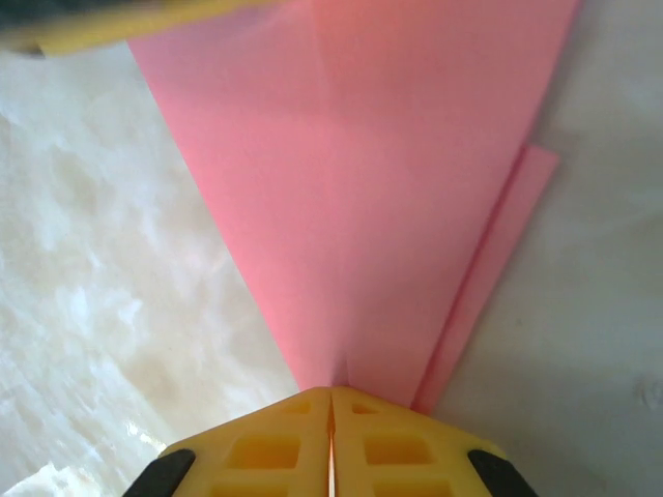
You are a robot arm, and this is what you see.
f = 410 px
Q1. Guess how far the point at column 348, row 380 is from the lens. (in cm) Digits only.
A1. 8.9

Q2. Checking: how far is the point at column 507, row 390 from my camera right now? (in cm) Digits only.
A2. 7.1

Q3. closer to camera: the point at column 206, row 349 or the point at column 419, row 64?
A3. point at column 419, row 64

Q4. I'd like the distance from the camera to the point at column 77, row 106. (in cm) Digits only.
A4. 11.2

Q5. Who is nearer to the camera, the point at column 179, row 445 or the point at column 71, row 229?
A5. point at column 179, row 445

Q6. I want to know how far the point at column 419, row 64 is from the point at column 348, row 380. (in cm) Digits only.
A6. 6.4

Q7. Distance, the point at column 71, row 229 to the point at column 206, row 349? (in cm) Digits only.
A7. 6.3

